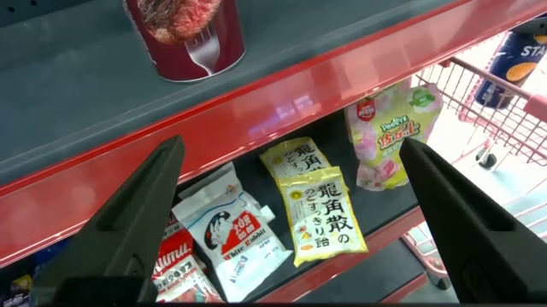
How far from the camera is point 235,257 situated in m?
0.501

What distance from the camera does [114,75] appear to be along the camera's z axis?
20.8 centimetres

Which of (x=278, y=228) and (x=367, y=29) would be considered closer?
(x=367, y=29)

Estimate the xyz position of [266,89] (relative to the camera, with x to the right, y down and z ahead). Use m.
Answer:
(-0.004, -0.045, 0.180)

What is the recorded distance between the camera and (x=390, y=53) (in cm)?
20.5

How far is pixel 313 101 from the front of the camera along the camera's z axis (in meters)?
0.194

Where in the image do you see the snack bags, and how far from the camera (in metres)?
(320,222), 0.530 metres

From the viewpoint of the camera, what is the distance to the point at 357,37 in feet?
0.637

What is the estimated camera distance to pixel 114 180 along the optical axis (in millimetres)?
162

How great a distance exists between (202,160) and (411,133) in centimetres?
45.5

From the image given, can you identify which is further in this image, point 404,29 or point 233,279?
point 233,279

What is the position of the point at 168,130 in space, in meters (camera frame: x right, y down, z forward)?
(-0.060, -0.018, 0.164)

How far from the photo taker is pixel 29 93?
21.2 cm

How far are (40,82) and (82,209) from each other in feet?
0.436

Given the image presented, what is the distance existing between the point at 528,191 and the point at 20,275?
152.3cm

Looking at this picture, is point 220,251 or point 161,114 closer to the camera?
point 161,114

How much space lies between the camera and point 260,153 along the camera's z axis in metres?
0.672

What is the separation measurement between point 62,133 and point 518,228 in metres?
0.214
